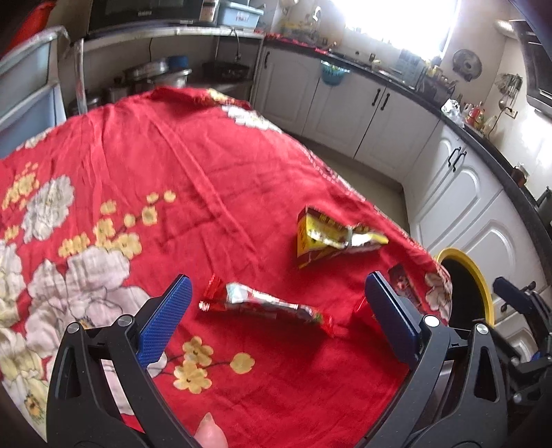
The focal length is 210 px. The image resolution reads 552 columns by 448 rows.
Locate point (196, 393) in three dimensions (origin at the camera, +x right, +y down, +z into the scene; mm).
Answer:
(-59, 128, 109)

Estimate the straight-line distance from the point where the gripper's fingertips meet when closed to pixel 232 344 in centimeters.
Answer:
7.2

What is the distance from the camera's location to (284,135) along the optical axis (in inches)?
14.98

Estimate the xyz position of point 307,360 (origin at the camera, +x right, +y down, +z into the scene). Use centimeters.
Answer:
(2.6, 11.6, 14.5)

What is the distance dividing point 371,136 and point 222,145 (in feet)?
4.172

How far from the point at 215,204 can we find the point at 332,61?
1.295 metres

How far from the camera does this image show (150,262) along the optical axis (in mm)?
166

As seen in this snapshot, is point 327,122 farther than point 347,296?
Yes

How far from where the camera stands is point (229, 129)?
34.4 centimetres

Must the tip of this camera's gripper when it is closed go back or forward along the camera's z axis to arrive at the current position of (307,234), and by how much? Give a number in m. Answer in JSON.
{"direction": "forward", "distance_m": 0.064}

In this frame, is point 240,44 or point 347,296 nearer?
point 347,296

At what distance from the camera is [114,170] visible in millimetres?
221

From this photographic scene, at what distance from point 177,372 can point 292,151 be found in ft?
1.077

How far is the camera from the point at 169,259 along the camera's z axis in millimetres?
174

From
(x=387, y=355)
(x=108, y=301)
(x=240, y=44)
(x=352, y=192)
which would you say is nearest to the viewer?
(x=108, y=301)

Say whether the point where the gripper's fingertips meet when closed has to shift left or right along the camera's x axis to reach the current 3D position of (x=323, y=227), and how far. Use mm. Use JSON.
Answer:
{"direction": "right", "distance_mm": 48}

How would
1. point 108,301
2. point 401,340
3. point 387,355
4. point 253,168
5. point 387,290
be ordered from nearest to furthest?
point 401,340
point 387,290
point 108,301
point 387,355
point 253,168

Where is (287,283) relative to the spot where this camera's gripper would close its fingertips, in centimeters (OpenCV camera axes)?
(1.1, 2.4, 5.9)

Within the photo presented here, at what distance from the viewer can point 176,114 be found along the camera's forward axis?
0.353 m

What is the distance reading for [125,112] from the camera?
0.317 meters

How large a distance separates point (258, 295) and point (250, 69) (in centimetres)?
150.3

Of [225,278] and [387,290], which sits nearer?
[387,290]

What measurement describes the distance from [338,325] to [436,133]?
139.6 centimetres

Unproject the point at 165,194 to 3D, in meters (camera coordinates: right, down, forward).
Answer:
(-0.126, -0.028, 0.217)

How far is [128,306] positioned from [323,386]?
173 mm

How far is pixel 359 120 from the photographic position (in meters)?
1.208

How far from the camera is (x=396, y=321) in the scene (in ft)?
0.239
